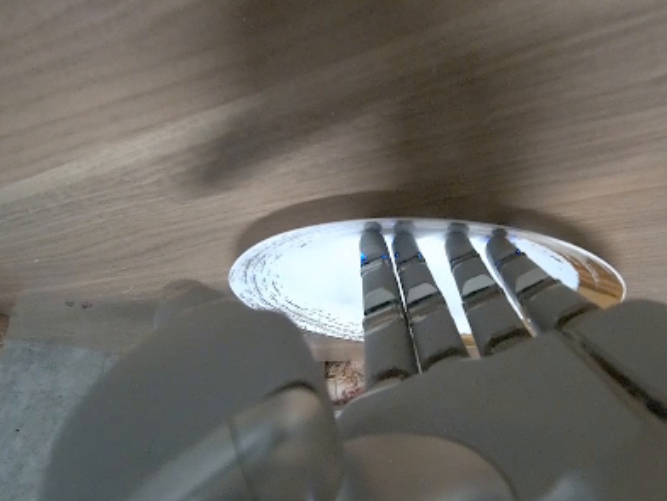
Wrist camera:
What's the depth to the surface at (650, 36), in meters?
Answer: 0.068 meters
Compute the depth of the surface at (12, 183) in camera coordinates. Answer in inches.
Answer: 6.0 inches
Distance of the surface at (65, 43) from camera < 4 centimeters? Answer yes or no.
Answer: no
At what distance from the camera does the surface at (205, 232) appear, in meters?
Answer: 0.174 meters
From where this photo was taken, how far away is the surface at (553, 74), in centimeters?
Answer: 7.8 centimeters
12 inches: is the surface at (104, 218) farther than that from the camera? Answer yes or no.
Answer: no
